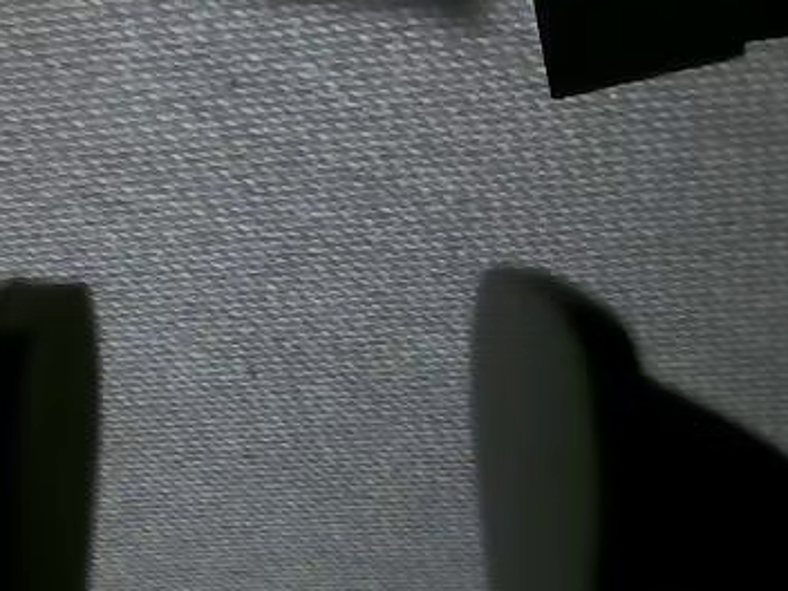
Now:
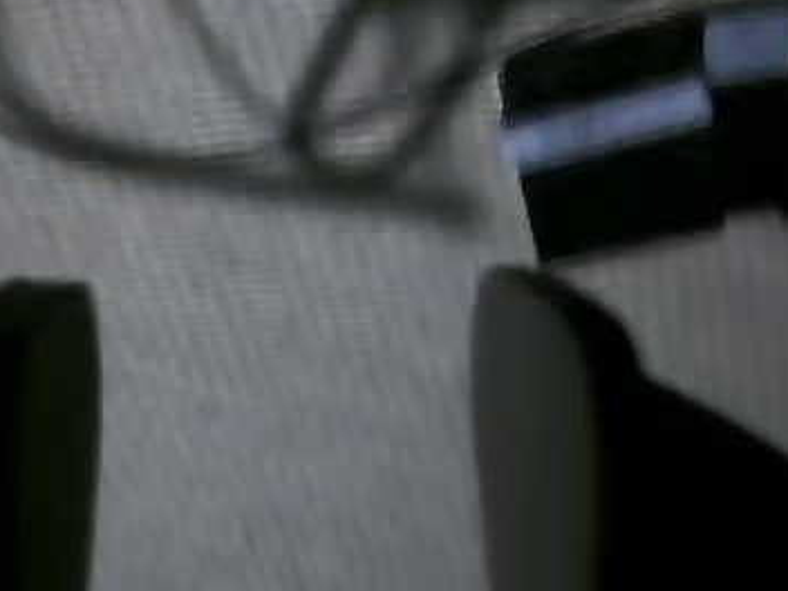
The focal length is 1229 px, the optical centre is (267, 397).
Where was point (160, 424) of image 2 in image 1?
[158, 251]
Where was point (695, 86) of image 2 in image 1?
out of view
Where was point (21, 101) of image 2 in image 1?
out of view
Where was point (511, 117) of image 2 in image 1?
out of view
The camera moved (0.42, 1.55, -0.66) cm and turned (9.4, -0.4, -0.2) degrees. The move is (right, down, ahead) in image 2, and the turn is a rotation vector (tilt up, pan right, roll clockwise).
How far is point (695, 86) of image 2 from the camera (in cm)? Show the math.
In image 1: out of view, so can't triangulate
Estimated depth ≈ 52.9 cm
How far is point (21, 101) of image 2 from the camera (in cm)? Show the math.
In image 1: out of view, so can't triangulate
Estimated depth ≈ 58.9 cm
